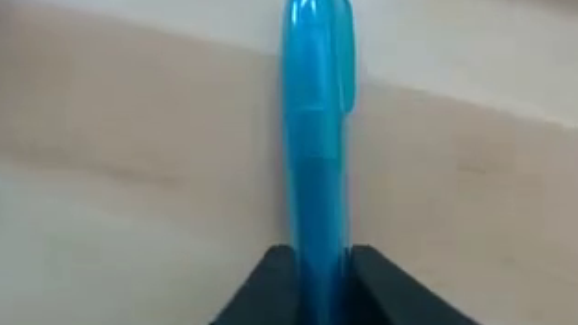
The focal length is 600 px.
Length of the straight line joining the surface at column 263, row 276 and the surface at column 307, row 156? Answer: Straight line: 3.6cm.
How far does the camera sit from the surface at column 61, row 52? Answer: Looks like 14.9cm.
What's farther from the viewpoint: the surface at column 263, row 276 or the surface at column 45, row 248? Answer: The surface at column 45, row 248 is the farther one.
